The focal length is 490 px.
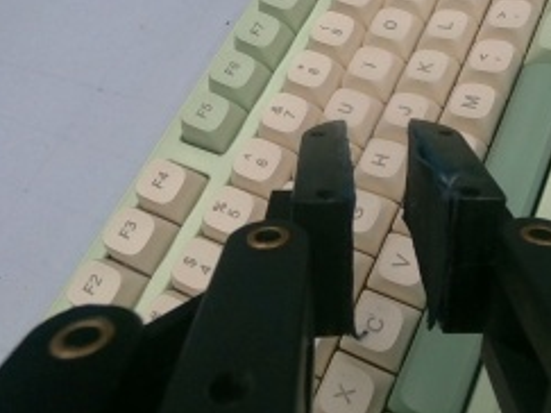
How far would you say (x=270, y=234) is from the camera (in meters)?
0.080

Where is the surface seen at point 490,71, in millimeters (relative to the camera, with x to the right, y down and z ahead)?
(69, -44, 149)

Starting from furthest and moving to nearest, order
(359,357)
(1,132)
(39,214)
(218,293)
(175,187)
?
(1,132) → (39,214) → (175,187) → (359,357) → (218,293)

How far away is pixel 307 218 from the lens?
0.268 feet

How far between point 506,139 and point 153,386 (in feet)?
0.396

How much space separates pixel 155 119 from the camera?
0.240 meters

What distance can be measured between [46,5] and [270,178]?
0.233 meters

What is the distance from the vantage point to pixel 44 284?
8.67 inches

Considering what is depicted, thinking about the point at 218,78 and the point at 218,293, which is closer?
the point at 218,293

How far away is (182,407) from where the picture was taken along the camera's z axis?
0.052 metres

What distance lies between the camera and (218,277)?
0.071 m

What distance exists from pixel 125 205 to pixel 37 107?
0.435 ft

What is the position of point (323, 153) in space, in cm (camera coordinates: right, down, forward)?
(1.0, -1.1, 9.7)

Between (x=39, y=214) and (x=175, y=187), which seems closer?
(x=175, y=187)

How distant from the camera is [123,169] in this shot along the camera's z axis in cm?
23.3

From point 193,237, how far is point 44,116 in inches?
5.89

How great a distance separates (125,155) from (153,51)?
6.2 centimetres

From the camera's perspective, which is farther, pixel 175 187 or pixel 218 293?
pixel 175 187

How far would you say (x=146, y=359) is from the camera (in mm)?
65

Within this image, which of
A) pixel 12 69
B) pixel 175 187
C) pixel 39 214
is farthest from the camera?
pixel 12 69

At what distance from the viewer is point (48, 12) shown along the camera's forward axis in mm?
311

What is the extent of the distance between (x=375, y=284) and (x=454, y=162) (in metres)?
0.058

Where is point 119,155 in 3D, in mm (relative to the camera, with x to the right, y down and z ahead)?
(-70, -23, 238)
